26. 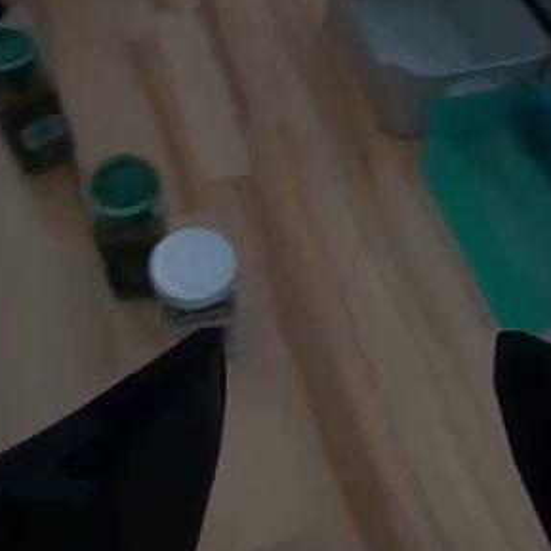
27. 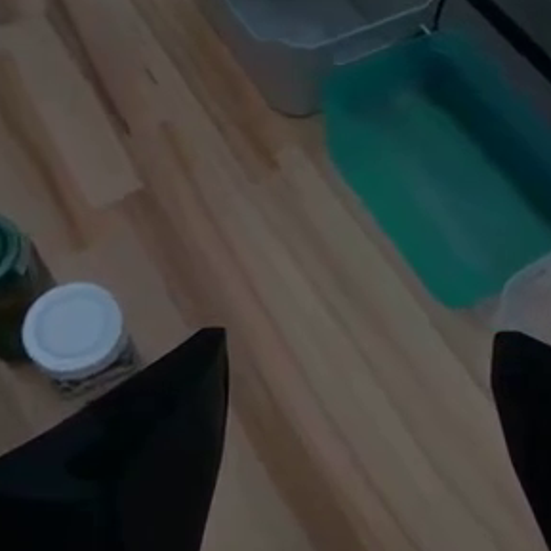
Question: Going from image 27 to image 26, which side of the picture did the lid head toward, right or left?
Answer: Right

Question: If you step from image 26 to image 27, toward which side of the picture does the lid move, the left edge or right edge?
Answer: Left edge

